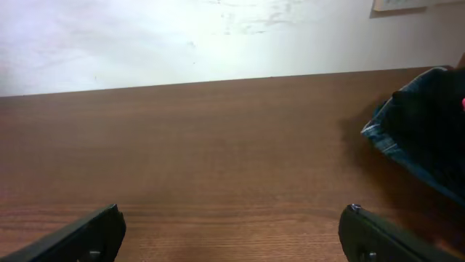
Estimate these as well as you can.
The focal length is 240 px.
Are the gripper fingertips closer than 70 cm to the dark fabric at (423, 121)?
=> Yes.
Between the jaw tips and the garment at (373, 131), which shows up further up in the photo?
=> The garment at (373, 131).
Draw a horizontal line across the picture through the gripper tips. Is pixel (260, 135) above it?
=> Yes.
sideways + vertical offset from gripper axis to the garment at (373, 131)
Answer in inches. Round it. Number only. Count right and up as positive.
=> 8, -3
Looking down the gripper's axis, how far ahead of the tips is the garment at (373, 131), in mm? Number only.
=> 227
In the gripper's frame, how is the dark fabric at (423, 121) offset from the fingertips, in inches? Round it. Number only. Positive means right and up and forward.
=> 10, -2, 9
